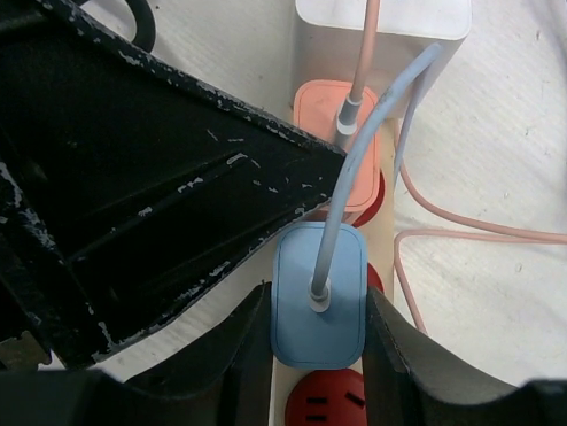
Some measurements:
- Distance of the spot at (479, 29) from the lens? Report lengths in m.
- That's 0.240 m.
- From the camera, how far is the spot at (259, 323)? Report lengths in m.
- That's 0.107 m.
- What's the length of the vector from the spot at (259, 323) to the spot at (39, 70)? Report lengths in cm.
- Somewhere around 6.7 cm.
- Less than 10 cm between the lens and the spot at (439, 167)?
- No
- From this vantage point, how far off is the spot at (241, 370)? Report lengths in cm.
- The spot at (241, 370) sits about 8.2 cm away.
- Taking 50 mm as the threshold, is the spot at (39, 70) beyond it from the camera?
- Yes
